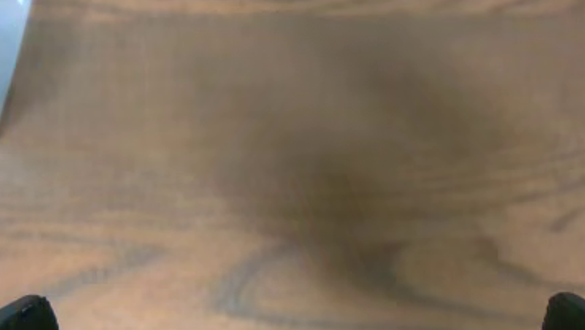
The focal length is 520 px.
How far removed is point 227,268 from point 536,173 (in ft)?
0.724

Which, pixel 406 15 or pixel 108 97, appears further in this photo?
pixel 406 15

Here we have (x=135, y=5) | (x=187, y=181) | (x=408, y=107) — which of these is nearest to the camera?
(x=187, y=181)

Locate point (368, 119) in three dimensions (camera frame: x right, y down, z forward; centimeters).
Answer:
(5.4, -3.2, 36.7)

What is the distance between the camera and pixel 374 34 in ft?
1.296

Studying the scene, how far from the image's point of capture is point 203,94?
0.370 metres

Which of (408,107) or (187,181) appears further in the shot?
(408,107)

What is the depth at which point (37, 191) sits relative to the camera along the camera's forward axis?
0.339 m

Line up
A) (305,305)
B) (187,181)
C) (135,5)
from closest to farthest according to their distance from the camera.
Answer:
1. (305,305)
2. (187,181)
3. (135,5)

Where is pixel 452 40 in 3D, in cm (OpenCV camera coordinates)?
(12.4, -9.6, 39.5)

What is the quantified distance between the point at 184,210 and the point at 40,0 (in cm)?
21.0

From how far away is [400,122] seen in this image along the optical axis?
0.367 meters

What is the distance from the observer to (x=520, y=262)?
1.094 feet

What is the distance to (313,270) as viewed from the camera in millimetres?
327

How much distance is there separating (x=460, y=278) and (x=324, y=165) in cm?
11.4

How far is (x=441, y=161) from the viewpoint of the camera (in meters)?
0.358

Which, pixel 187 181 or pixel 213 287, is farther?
pixel 187 181

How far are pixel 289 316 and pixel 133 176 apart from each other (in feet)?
0.450

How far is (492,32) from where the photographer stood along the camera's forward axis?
400mm

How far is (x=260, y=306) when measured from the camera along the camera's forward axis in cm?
31.8

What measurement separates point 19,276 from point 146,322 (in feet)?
0.279

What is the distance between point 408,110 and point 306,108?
0.073 meters

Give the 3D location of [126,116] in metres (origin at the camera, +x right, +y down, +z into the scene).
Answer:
(-0.117, -0.034, 0.361)
